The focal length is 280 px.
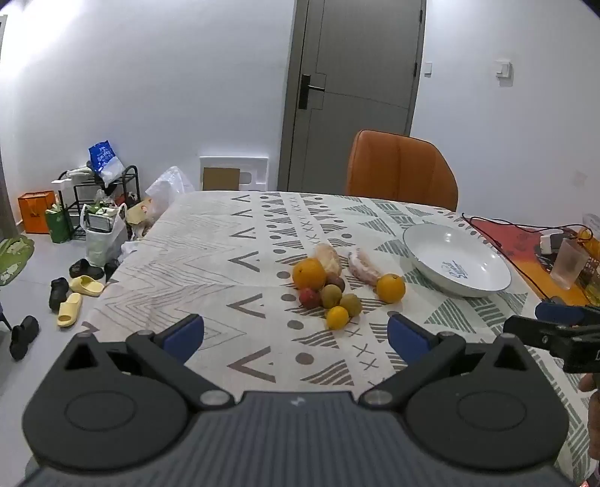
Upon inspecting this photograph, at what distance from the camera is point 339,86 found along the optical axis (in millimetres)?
1543

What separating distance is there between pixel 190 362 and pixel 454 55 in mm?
1801

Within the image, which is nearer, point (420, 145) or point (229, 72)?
point (420, 145)

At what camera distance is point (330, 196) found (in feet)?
2.127

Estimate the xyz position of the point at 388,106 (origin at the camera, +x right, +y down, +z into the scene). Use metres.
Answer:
(0.616, -0.969, 1.631)

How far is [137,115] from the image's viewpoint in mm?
1459

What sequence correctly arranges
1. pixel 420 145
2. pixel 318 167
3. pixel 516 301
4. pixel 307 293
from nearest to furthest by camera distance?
pixel 307 293 < pixel 516 301 < pixel 420 145 < pixel 318 167

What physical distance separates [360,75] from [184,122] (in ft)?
3.848

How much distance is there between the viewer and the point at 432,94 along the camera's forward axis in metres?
1.403

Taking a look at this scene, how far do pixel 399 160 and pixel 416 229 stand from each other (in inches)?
21.92

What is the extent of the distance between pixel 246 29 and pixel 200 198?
142.8 centimetres

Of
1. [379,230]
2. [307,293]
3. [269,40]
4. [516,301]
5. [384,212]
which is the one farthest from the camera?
[269,40]

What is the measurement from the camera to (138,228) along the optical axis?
157.5cm

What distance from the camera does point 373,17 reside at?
129.5 cm

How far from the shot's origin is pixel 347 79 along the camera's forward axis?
4.999ft

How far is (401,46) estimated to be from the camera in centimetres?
141.0

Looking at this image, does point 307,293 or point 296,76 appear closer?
point 307,293

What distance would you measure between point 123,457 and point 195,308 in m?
0.275

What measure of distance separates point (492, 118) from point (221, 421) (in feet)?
4.753

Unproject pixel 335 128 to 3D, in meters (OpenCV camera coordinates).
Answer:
(0.251, -0.791, 1.685)

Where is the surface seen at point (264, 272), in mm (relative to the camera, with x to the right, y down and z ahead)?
(-43, 29, 368)

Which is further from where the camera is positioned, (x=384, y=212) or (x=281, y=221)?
(x=384, y=212)

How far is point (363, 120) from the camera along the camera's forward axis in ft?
5.485
